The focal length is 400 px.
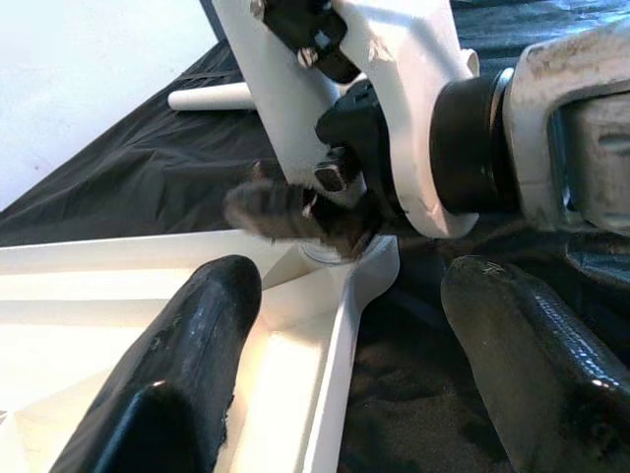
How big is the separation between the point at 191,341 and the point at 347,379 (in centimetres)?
11.8

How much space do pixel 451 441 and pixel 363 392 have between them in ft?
0.126

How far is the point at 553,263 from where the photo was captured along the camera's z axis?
0.185 meters

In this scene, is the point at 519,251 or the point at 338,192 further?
the point at 519,251

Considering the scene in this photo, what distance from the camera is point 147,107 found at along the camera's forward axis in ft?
1.776

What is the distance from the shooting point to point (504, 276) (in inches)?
3.07

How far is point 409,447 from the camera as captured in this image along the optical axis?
15.0 centimetres

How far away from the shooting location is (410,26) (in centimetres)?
10.9

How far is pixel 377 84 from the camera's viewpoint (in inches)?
4.43

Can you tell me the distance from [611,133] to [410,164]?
0.157 ft

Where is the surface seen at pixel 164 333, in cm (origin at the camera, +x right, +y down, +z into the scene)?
(-2.5, 1.6, 6.5)

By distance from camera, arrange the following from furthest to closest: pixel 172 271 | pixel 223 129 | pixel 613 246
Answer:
pixel 223 129 > pixel 172 271 > pixel 613 246

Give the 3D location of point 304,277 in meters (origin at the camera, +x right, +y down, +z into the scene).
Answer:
(-0.006, 0.021, 0.190)

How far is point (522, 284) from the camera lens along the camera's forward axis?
7.4 centimetres

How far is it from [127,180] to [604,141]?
369mm

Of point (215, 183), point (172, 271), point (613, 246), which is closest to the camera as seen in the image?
point (613, 246)

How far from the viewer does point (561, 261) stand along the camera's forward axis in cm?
18.4

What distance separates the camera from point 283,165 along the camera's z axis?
17.9cm

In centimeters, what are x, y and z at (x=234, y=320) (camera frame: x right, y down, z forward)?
(-1.7, 1.8, 8.1)

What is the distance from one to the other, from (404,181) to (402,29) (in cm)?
4.2

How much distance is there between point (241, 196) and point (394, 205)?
0.062 meters

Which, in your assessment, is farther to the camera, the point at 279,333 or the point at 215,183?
the point at 215,183

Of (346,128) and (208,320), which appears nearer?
(208,320)
